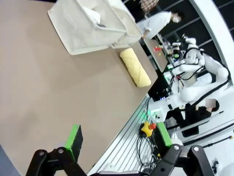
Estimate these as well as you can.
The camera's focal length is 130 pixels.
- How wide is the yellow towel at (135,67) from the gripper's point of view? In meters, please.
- 0.076 m.
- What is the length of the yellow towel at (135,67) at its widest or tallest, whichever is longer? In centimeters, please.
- 22.2 cm.
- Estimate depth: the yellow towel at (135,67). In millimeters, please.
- 678 mm.
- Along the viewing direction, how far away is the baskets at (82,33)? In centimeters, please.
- 37.5 cm.
